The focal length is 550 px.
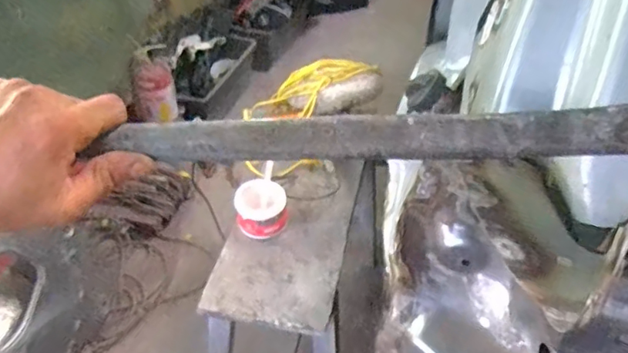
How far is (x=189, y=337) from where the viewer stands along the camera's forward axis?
1.725m

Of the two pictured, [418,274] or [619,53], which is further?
[418,274]

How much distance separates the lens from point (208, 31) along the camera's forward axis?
2649 millimetres

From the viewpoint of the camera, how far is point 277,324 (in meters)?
0.999

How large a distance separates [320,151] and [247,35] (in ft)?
8.108

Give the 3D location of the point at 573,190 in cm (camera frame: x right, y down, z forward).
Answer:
(18.7, 1.0, 39.2)

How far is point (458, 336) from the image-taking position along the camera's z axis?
0.508 metres

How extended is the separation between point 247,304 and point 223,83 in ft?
5.447

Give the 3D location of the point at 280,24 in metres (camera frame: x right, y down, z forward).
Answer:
(-0.160, -0.740, 2.711)

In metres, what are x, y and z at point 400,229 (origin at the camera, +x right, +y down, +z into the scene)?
(0.086, 0.052, 0.544)

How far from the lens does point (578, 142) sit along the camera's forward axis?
358mm

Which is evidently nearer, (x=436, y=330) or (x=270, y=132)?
(x=270, y=132)

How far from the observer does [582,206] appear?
38.3 centimetres

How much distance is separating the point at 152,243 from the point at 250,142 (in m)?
1.684

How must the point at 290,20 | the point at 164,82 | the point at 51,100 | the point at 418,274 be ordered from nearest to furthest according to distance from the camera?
the point at 51,100 < the point at 418,274 < the point at 164,82 < the point at 290,20

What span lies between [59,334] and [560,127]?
4.929ft

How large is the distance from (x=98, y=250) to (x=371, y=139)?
5.681 ft

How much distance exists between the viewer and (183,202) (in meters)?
2.043

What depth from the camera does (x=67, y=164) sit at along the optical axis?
0.348 metres

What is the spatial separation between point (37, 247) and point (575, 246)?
151.5cm

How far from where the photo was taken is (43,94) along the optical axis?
0.344 meters

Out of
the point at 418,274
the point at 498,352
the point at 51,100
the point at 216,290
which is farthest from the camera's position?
the point at 216,290

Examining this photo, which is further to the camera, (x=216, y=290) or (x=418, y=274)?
(x=216, y=290)
